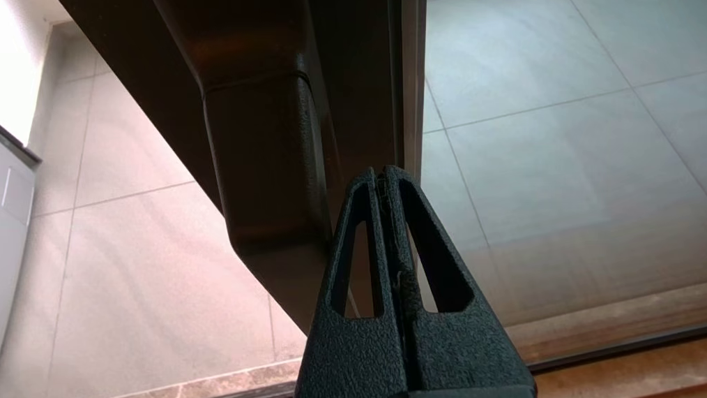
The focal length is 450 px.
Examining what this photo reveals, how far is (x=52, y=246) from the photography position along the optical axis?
1.33m

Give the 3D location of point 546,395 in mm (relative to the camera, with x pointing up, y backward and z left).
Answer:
(-434, -992, -425)

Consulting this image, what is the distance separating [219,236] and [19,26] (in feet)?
3.49

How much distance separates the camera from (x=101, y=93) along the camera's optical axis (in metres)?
1.61

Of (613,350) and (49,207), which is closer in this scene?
(613,350)

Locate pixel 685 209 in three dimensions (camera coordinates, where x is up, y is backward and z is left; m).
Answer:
(-0.027, -1.200, -0.884)

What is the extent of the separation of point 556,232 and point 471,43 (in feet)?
2.40

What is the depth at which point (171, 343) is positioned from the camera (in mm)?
1163

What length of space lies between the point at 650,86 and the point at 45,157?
198.4 cm

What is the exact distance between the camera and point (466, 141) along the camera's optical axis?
1370mm

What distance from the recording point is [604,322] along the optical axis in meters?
1.08

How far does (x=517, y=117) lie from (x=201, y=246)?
103.0 centimetres

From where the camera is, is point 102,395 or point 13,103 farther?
point 13,103

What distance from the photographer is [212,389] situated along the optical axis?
3.590ft

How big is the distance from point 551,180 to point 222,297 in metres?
0.97

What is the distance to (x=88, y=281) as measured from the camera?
126.8 centimetres

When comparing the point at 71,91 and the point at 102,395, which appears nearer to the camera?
the point at 102,395

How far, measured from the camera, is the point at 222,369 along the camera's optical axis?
1122mm

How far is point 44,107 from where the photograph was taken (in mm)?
1553

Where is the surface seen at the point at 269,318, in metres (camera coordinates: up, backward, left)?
(-0.314, -1.171, 0.221)

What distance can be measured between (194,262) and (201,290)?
0.09m
